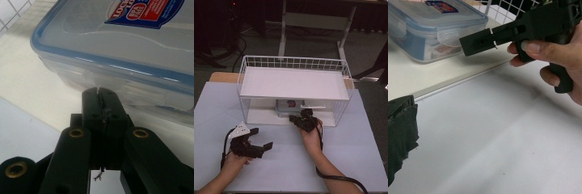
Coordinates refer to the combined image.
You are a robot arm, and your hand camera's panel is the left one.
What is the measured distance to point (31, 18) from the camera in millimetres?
231

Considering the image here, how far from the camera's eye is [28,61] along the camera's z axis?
0.186 metres

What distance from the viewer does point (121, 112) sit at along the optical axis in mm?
83

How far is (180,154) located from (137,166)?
56mm

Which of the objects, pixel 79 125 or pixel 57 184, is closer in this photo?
pixel 57 184

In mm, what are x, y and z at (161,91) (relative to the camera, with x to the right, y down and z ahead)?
(27, -2, 82)

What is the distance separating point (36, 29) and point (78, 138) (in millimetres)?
91

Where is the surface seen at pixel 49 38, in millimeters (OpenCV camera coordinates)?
(-32, -39, 121)

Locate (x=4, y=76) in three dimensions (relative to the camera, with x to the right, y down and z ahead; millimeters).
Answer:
(-96, -21, 183)

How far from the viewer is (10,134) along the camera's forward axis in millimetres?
161

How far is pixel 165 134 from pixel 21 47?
0.172 m

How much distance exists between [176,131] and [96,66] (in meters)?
0.063

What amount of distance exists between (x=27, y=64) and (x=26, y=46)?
0.099 feet

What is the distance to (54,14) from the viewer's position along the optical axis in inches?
5.25

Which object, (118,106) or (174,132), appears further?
(174,132)

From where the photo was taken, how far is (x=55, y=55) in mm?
115

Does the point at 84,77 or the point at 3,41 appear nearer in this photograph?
the point at 84,77

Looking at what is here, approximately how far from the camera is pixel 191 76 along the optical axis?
3.16 inches

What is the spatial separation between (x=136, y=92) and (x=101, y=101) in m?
0.018

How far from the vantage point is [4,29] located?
25.9 cm

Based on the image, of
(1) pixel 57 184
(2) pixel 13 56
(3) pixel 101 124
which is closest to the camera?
(1) pixel 57 184

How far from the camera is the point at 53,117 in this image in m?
0.142

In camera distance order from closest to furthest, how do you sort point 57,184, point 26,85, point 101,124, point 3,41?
point 57,184 < point 101,124 < point 26,85 < point 3,41
